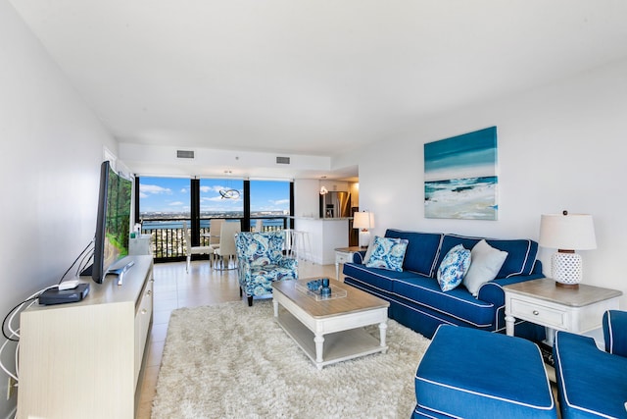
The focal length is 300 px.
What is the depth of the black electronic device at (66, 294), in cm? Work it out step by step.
Opposite edges: (37, 299), (89, 291)
True span ≈ 27.7 cm
Span in the image = √((89 - 37)² + (299 - 291)²) = 53 px
Distance = focal length · true span / span in the image = 300 · 27.7 / 53 = 156.8 cm
